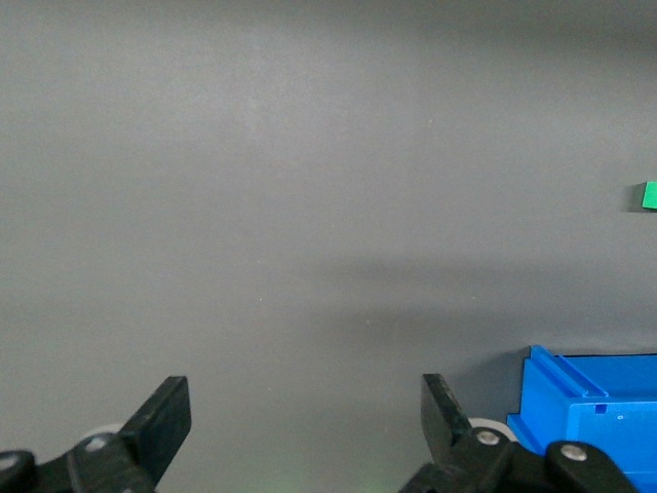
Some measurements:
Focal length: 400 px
The blue bin @ (596, 401), relative to the gripper: left side or right side? Right
What's the approach-axis offset to the blue bin @ (596, 401) from the fingertips? Approx. 28.1 cm
How far up or down in the gripper frame must the TCP shift to be aligned with the blue bin @ (596, 401)? 13.6 cm down
